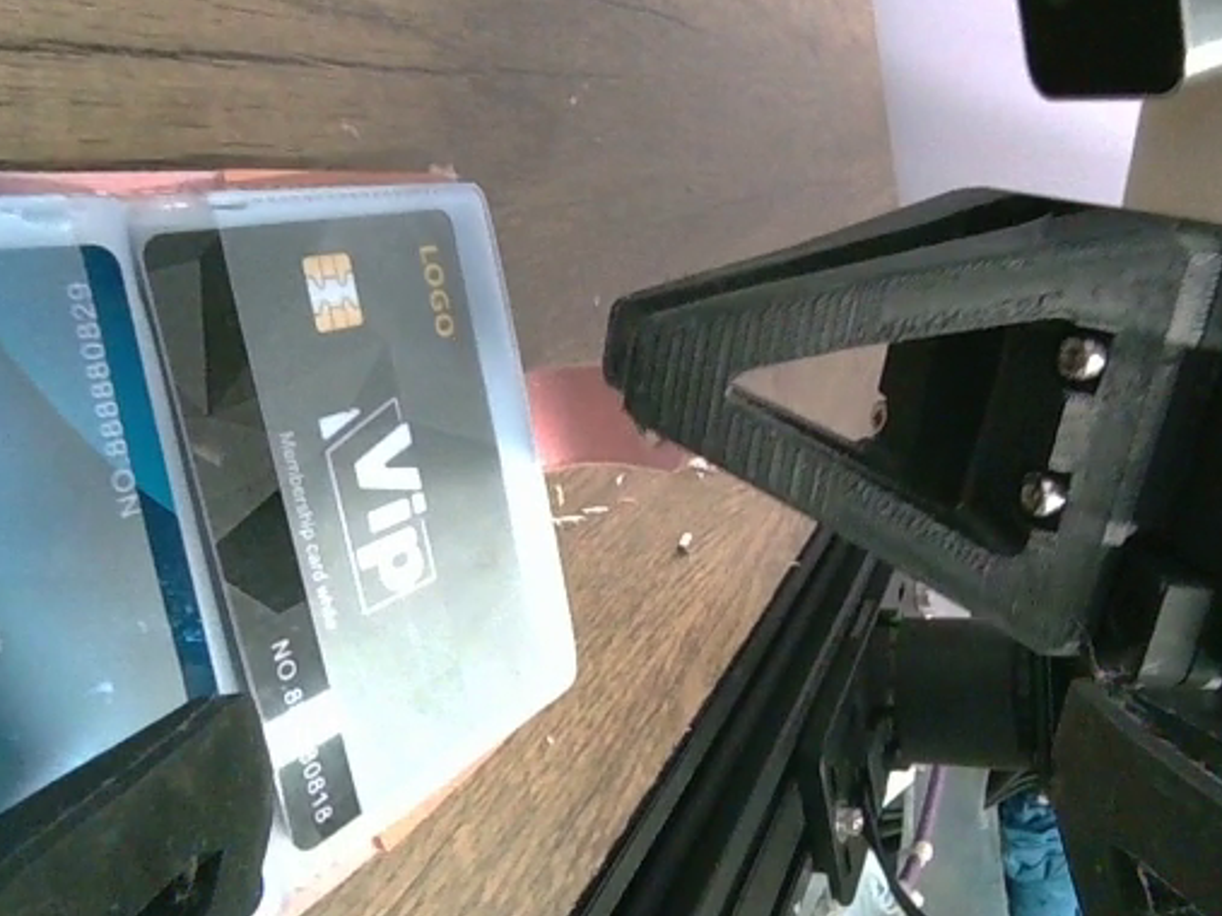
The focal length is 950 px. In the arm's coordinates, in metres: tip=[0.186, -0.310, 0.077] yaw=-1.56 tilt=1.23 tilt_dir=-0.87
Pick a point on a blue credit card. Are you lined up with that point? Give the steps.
Blue credit card: at (37, 625)
Going straight down, the gripper lands at: (182, 716)
Offset right in the picture ≈ -0.029 m
Offset up in the picture ≈ 0.012 m
Picture right, in the arm's axes = (cos(yaw), sin(yaw)) = (cos(-1.56), sin(-1.56)) = (0.011, -1.000)
Picture up, in the arm's axes = (-sin(yaw), cos(yaw)) = (1.000, 0.011)
Move = offset right * picture right + offset up * picture up = -0.029 * (0.011, -1.000) + 0.012 * (1.000, 0.011) = (0.012, 0.029) m
Goal = tip + move = (0.186, -0.310) + (0.012, 0.029) = (0.198, -0.281) m
Length of the move = sqrt(0.012^2 + 0.029^2) = 0.031 m
Lined up (within 0.02 m)? 0.031 >= 0.02, so no
